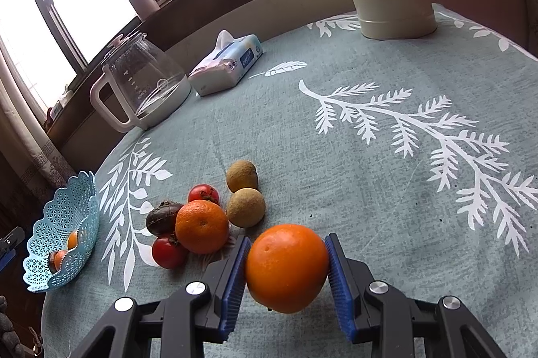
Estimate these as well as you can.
(1) A card covers exactly one half of the image, right or left. Which half must it be if the part of the light blue lattice basket at column 82, row 211 is showing?
Solution: right
(2) Hauling the tangerine at column 288, row 263 over to the dark fruit at column 160, row 220, which side of the tangerine at column 288, row 263 is the leading side, left or right?
Solution: left
(3) Tap the tangerine at column 288, row 263 on its right side, camera view. Does the tangerine at column 288, row 263 end up farther or closer, relative to the dark fruit at column 160, row 220?
Solution: closer
(4) In a depth map from this camera where larger values mean farther, would the tangerine at column 288, row 263 have a smaller value than the dark fruit at column 160, row 220?
Solution: yes
(5) Pulled directly away from the camera, would the tangerine at column 288, row 263 lead the way ahead of the dark fruit at column 160, row 220?
Solution: no
(6) If the image is read out row by row starting from the top, is the tangerine at column 288, row 263 reached before the tissue pack?
Solution: no
